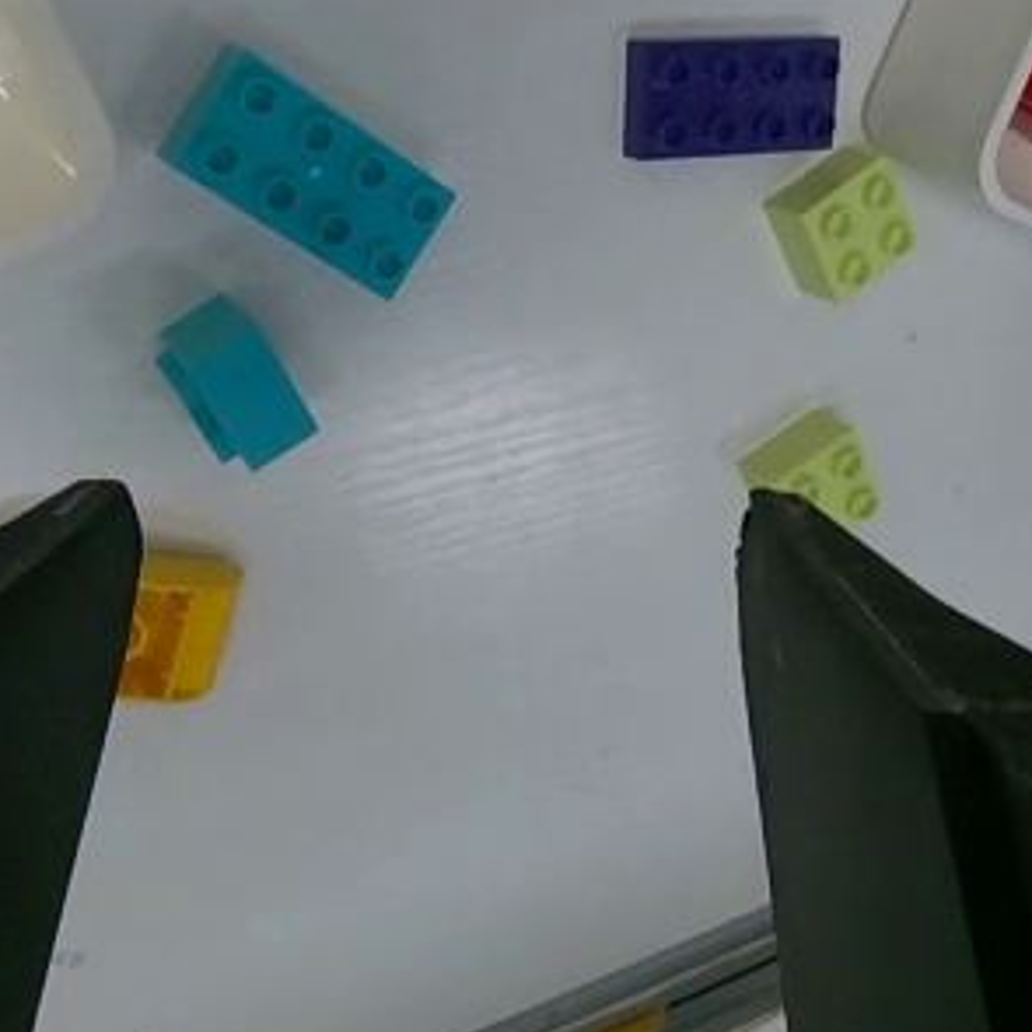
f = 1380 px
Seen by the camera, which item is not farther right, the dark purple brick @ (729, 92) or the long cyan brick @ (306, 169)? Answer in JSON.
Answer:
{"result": "the long cyan brick"}
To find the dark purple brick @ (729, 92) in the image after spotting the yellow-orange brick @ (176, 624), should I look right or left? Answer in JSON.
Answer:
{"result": "right"}
